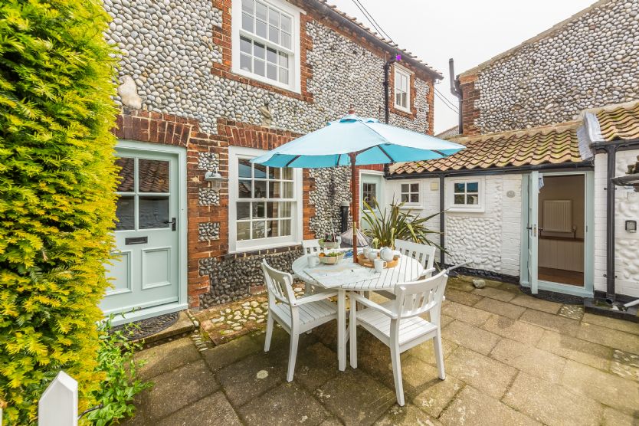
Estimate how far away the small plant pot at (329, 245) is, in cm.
340.0
